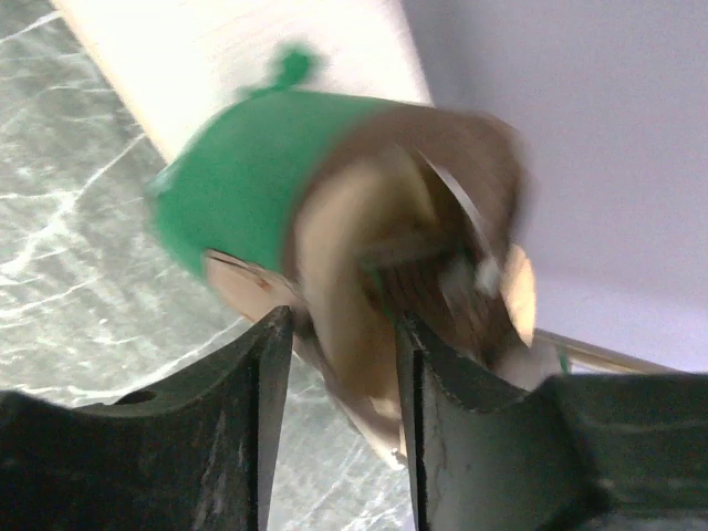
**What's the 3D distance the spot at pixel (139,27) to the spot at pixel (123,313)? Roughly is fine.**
~17 centimetres.

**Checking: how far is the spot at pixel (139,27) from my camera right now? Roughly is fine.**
~20 centimetres.

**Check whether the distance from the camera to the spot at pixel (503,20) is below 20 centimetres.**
No.

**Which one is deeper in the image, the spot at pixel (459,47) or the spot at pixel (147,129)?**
The spot at pixel (459,47).

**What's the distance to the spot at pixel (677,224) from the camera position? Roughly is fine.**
~33 centimetres.

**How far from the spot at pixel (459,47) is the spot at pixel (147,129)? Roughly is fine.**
~25 centimetres.

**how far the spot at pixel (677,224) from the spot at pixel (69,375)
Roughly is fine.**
~44 centimetres.

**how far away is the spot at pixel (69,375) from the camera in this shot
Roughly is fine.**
~26 centimetres.

